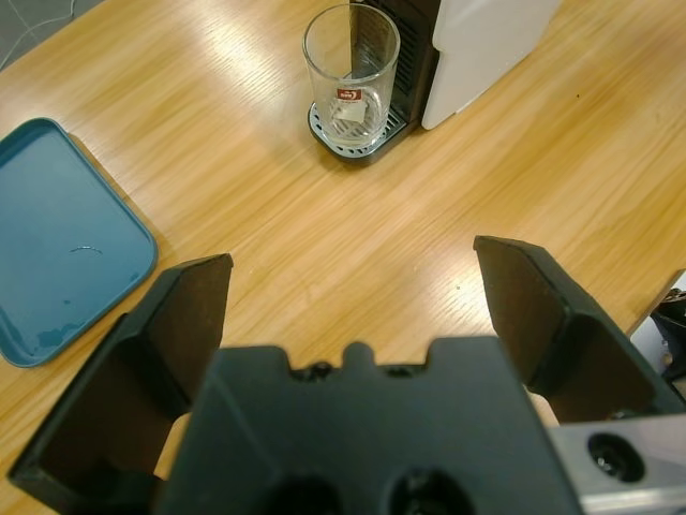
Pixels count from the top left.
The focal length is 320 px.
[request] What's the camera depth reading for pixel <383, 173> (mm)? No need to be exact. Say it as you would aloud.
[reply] three hundred twenty-nine millimetres
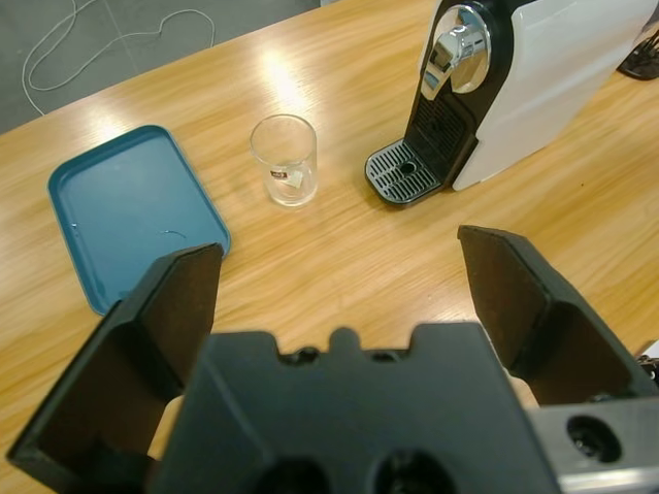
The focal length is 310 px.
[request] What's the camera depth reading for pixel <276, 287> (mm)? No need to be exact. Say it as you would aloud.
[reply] three hundred sixty millimetres
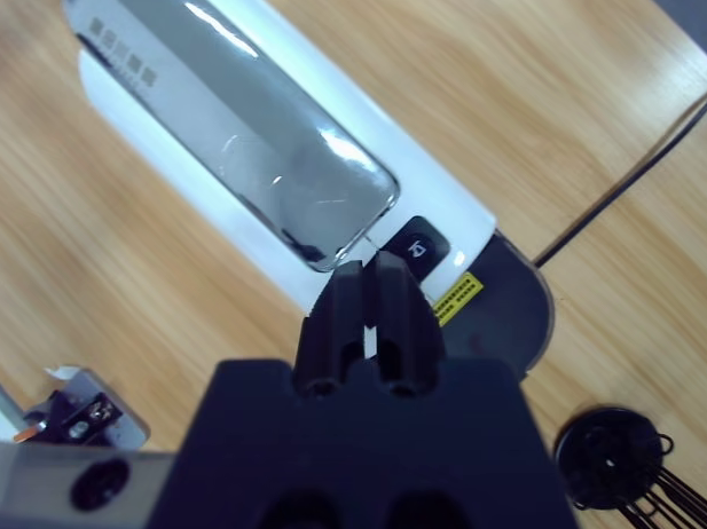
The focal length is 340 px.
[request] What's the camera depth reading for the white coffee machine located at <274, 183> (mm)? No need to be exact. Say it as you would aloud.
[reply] one hundred forty-two millimetres
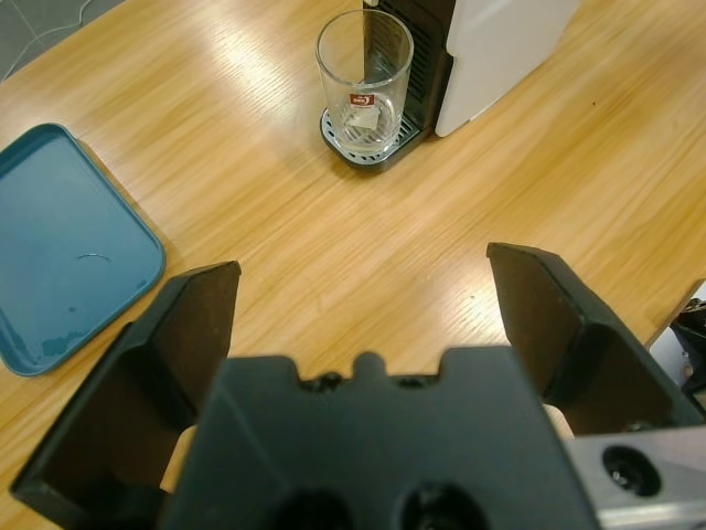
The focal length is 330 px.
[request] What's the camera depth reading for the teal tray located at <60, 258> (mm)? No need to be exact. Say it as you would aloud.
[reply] three hundred twelve millimetres
